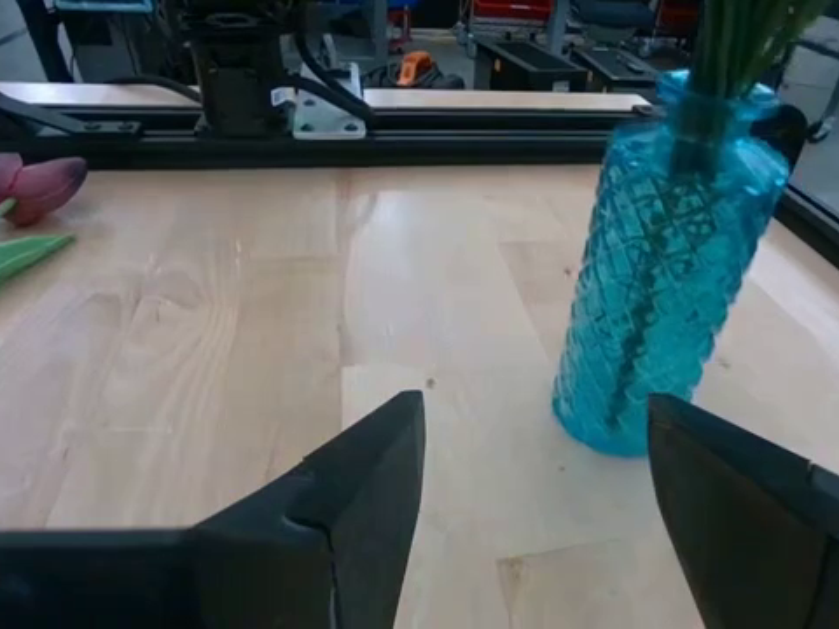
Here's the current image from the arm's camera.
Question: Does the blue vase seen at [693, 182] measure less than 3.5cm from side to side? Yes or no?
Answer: no

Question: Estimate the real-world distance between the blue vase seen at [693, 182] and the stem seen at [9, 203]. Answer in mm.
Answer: 338mm

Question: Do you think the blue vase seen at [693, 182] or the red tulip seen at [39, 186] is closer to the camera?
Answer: the blue vase

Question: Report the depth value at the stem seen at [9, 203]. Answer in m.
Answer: 0.294m

